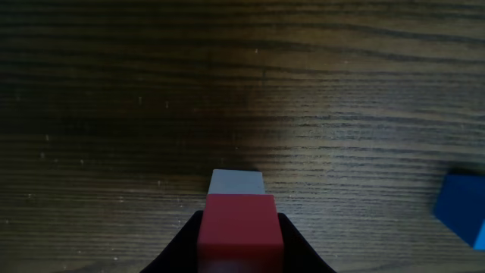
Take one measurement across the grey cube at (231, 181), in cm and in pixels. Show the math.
Actual size ≈ 2.5 cm
Edges: (211, 181), (263, 182)
Size in pixels = √((263 - 211)² + (182 - 181)²) = 52 px
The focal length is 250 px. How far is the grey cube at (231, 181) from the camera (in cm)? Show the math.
Depth = focal length × actual size / size in pixels = 250 × 2.5 / 52 = 12.0 cm
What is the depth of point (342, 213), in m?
0.14
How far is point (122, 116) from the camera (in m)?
0.12
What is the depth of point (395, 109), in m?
0.12
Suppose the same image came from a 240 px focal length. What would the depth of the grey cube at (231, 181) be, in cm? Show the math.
Depth = focal length × actual size / size in pixels = 240 × 2.5 / 52 = 11.5 cm
